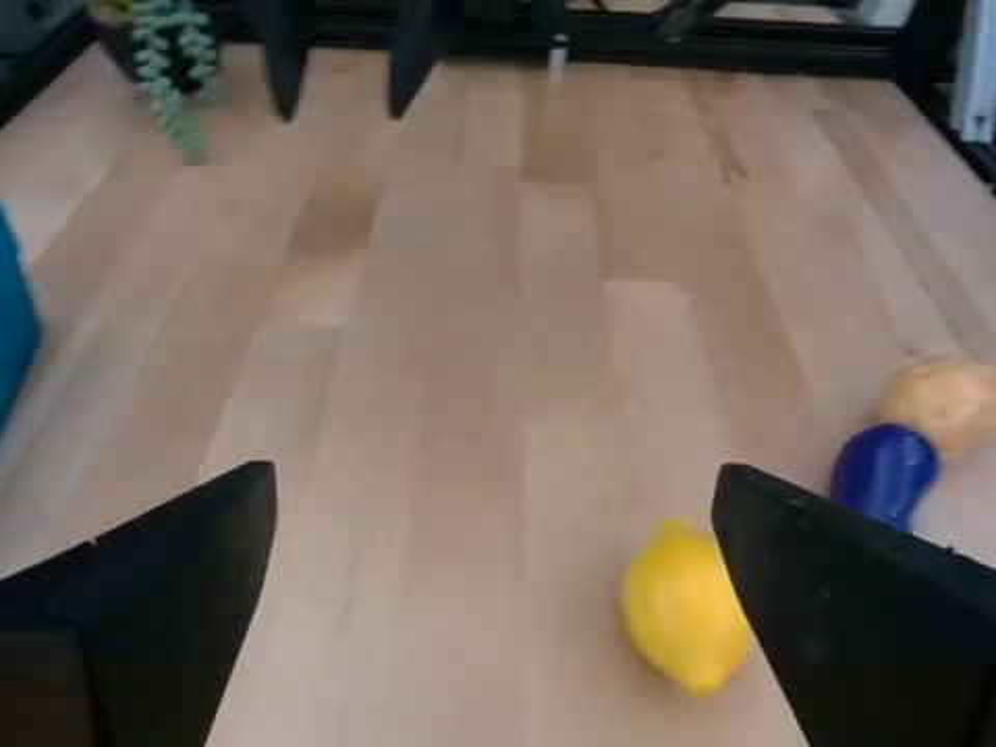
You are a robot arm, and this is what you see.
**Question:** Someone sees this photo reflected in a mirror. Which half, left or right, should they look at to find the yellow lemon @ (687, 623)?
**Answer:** left

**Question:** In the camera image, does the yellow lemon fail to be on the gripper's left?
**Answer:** yes

